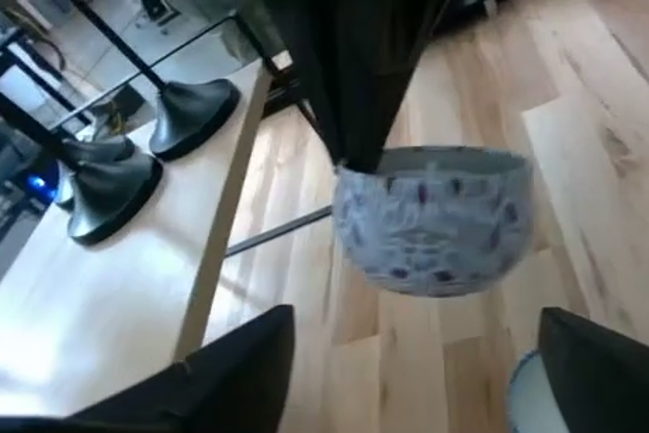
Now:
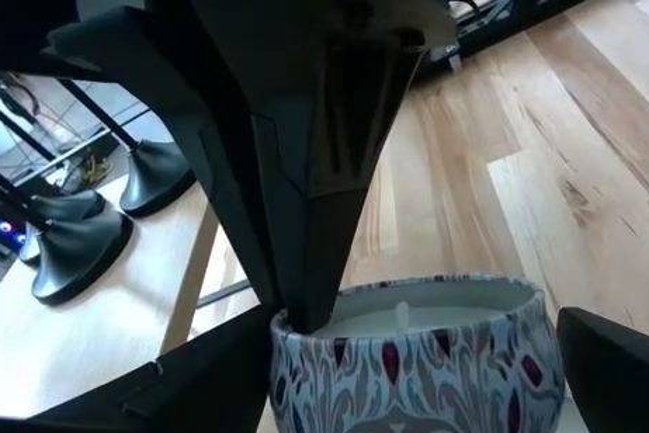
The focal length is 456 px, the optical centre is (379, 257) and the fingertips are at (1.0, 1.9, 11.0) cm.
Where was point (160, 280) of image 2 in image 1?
[190, 220]
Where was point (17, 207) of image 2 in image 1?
[53, 146]
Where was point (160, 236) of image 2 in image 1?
[189, 179]
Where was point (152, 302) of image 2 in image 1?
[183, 241]
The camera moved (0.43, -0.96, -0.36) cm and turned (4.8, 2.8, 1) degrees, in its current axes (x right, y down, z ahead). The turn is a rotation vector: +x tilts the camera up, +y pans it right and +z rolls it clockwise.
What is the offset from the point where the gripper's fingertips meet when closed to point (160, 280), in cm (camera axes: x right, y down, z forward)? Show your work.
In image 1: (190, 220)
Lens distortion: small
With the camera's turn undone = (190, 220) rotated by (-4.8, -2.8, -1) degrees = (164, 261)
Disparity in y = 261 − 280 = -19 px
Pixels from centre = 261 − 257 = 4 px
Depth = (focal length × move down − pixels from centre × move ahead) / disparity = (456 × (-0.96) − 4 × (-0.36)) / (-19) = (-437.76 − (-1.44)) / (-19) = -436.32 / (-19) = 23.0 cm
Right of the camera = (x − centre x) × depth / focal length = (160 − 379) × 23.0 / 456 = -11.0 cm
Down from the camera = (y − centre y) × depth / focal length = (280 − 257) × 23.0 / 456 = 1.2 cm
From the fingertips = (right, down, depth) − fingertips = (-11.0, 1.2, 23.0) − (1.0, 1.9, 11.0) = (-12.0, -0.7, 12.0) cm
Would closing now pinch that exact spot? no
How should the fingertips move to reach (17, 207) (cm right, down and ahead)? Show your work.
In image 1: (53, 146)
Lens distortion: small
With the camera's turn undone = (53, 146) rotated by (-4.8, -2.8, -1) degrees = (22, 188)
Disparity in y = 188 − 207 = -19 px
Pixels from centre = 188 − 257 = -69 px
Depth = (focal length × move down − pixels from centre × move ahead) / disparity = (456 × (-0.96) − (-69) × (-0.36)) / (-19) = (-437.76 − 24.84) / (-19) = -462.6 / (-19) = 24.3 cm
Right of the camera ≈ -19.6 cm
Down from the camera ≈ -2.7 cm
From the fingertips = (right, down, depth) − fingertips = (-19.6, -2.7, 24.3) − (1.0, 1.9, 11.0) = (-20.6, -4.6, 13.3) cm
Would closing now pinch that exact spot? no
